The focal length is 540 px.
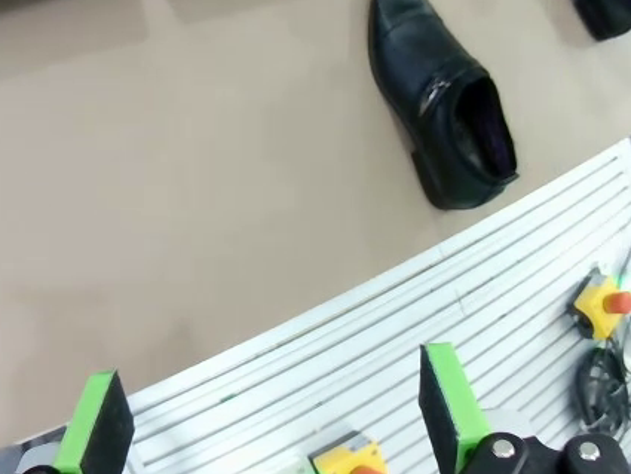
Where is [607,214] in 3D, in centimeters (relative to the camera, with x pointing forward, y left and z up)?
(88.7, -53.5, 3.6)

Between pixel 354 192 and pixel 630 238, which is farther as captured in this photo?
pixel 630 238

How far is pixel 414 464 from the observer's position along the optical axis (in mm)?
699

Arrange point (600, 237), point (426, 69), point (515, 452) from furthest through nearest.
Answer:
point (600, 237) > point (426, 69) > point (515, 452)

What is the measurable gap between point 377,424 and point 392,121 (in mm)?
388

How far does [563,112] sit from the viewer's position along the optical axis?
675 millimetres

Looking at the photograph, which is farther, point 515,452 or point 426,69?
point 426,69

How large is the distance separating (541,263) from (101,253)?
658 millimetres

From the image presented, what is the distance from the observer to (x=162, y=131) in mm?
472

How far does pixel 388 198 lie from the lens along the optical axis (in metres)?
0.56

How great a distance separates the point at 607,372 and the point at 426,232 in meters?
0.52

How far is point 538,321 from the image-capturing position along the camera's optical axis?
2.623ft

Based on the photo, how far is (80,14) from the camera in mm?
449

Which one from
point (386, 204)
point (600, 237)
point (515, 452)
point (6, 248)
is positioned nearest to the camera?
point (515, 452)

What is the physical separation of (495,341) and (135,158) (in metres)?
0.57

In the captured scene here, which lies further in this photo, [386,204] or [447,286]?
[447,286]

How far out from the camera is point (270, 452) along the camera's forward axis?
62.7cm

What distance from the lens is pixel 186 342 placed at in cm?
46.6

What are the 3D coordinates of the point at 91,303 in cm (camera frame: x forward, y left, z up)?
(43.7, 19.3, -5.9)

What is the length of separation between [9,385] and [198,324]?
7.07 inches

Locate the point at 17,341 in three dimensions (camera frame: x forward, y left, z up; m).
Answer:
(0.409, 0.255, -0.092)

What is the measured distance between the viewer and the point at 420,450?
0.70 metres

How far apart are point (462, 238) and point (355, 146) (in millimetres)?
286
